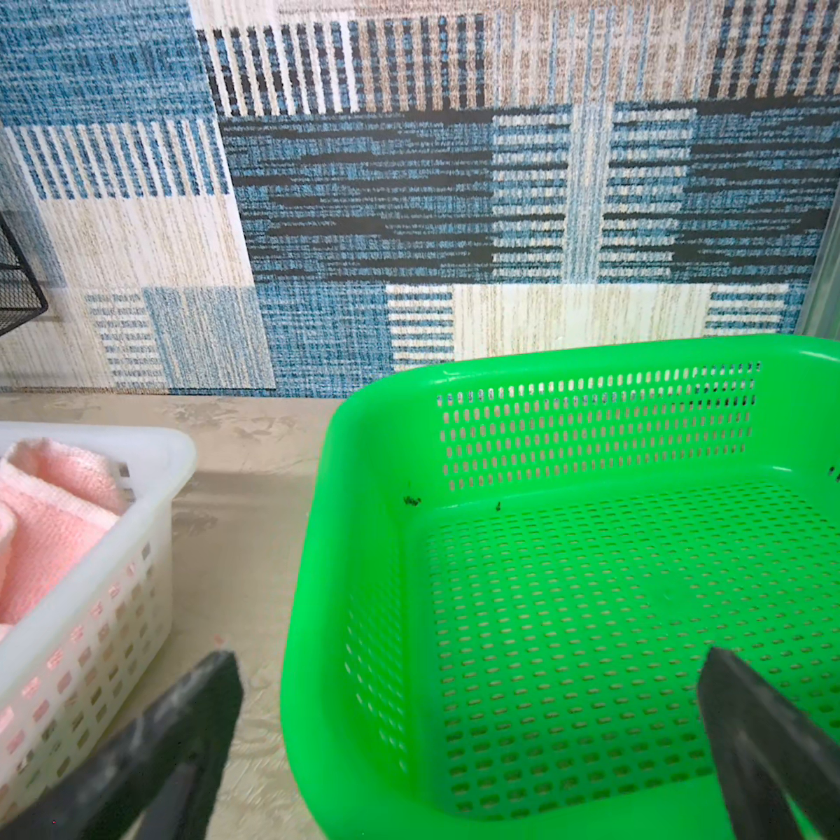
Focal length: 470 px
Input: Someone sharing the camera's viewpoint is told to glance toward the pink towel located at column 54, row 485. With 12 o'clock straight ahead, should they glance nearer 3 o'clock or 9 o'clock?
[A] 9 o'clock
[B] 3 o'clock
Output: A
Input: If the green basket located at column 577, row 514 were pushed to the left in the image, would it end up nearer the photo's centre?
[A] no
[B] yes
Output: B
